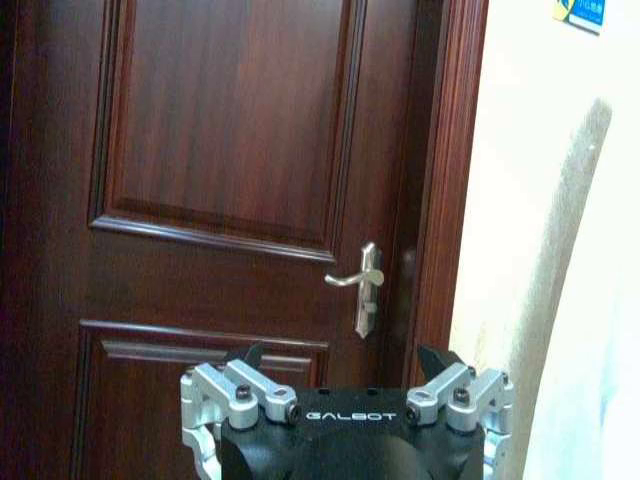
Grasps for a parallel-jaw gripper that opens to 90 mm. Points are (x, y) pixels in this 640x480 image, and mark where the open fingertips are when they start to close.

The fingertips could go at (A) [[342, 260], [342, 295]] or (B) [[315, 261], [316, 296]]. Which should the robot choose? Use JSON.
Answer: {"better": "A", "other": "off_balance"}

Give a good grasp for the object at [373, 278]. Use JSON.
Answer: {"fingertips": [[350, 263], [350, 288]]}

